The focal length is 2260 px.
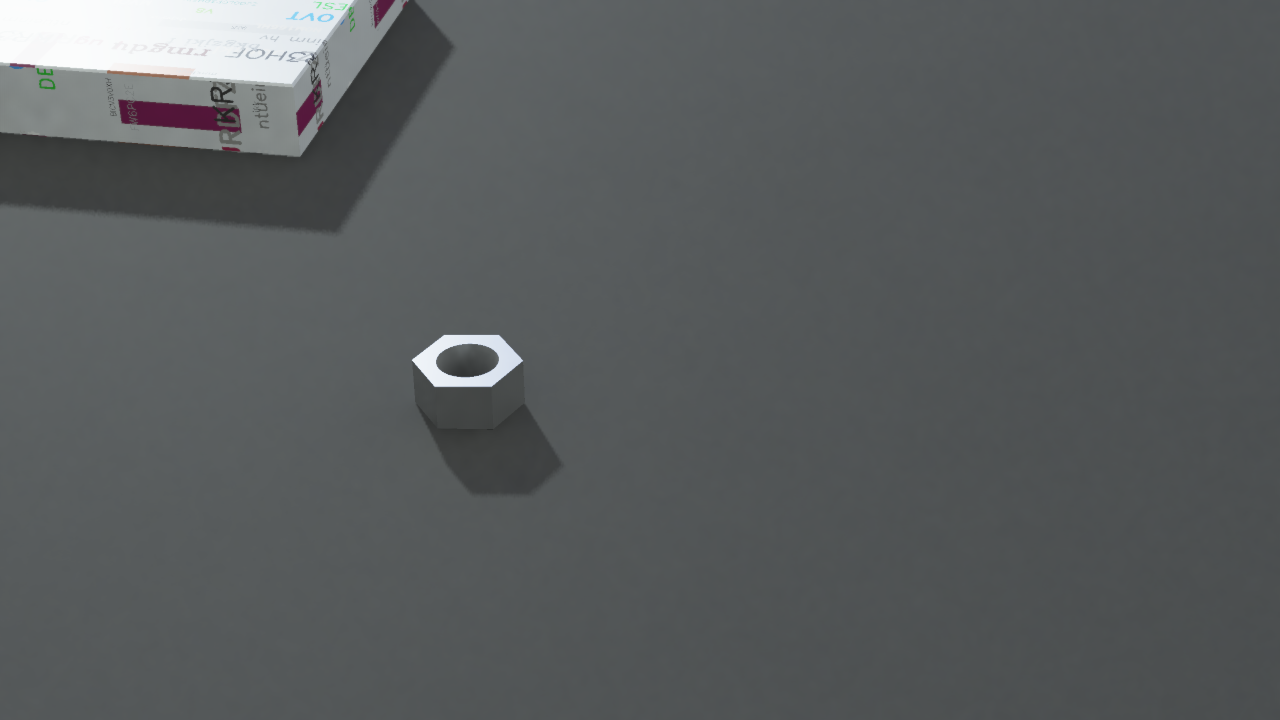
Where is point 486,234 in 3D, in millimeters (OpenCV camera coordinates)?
(-47, -38, 688)

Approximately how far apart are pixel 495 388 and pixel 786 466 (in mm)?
79

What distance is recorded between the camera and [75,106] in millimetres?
737

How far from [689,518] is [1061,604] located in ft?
0.31

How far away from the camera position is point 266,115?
2.380 ft

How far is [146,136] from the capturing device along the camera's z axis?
73.8 centimetres

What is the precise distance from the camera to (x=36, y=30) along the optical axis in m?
0.76

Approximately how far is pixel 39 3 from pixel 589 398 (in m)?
0.29

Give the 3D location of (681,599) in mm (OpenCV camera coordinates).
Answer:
(10, 57, 536)

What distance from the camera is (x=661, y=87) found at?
774mm

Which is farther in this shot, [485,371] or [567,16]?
[567,16]

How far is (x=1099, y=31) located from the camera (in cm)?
80.9

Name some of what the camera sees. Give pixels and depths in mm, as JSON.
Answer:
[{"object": "nut", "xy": [468, 381], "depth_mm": 593}]

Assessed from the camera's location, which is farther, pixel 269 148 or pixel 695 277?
pixel 269 148

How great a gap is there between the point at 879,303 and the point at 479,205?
13.4cm

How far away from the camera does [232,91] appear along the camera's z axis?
723 millimetres

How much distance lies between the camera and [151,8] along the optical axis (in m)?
0.77

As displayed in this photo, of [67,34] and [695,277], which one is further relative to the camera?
[67,34]
